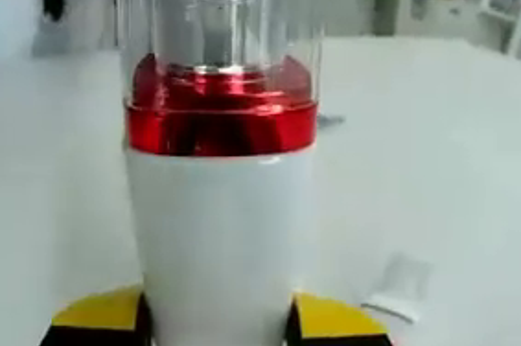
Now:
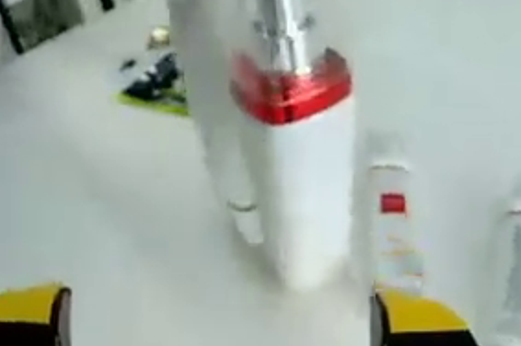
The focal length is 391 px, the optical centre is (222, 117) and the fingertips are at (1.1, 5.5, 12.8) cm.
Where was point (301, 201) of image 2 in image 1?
[191, 294]
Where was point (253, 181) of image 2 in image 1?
[139, 247]
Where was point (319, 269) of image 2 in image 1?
out of view
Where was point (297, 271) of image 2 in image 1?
out of view
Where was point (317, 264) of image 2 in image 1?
out of view
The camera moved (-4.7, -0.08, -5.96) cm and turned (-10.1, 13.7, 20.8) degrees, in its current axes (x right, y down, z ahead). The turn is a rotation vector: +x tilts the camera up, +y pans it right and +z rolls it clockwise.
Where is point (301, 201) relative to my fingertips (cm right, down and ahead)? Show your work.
Same point in image 1: (191, 294)
Lens distortion: noticeable, but triangulation still works here
Without the rotation = (191, 294) rotated by (10.1, -13.7, -20.8) degrees = (152, 237)
Disparity in x = 152 - 301 = -149 px
Pixels from centre = 152 - 222 = -70 px
Depth = (focal length × move right - pixels from centre × move ahead) / disparity = (391 × (-4.7) - (-70) × (-5.96)) / (-149) = (-1837.7 - 417.2) / (-149) = -2254.9 / (-149) = 15.1 cm
Right of the camera ≈ 3.2 cm
Down from the camera ≈ 3.4 cm
From the fingertips = (right, down, depth) - fingertips = (3.2, 3.4, 15.1) - (1.1, 5.5, 12.8) = (2.1, -2.1, 2.3) cm
Between the fingers? no
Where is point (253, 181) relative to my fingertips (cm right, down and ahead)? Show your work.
Same point in image 1: (139, 247)
Lens distortion: small
Without the rotation = (139, 247) rotated by (10.1, -13.7, -20.8) degrees = (85, 219)
Disparity in x = 85 - 253 = -168 px
Pixels from centre = 85 - 222 = -137 px
Depth = (focal length × move right - pixels from centre × move ahead) / disparity = (391 × (-4.7) - (-137) × (-5.96)) / (-168) = (-1837.7 - 816.52) / (-168) = -2654.22 / (-168) = 15.8 cm
Right of the camera = (x - centre x) × depth / focal length = (253 - 222) × 15.8 / 391 = 1.3 cm
Down from the camera = (y - centre y) × depth / focal length = (181 - 117) × 15.8 / 391 = 2.6 cm
From the fingertips = (right, down, depth) - fingertips = (1.3, 2.6, 15.8) - (1.1, 5.5, 12.8) = (0.2, -2.9, 3.0) cm
Between the fingers? no
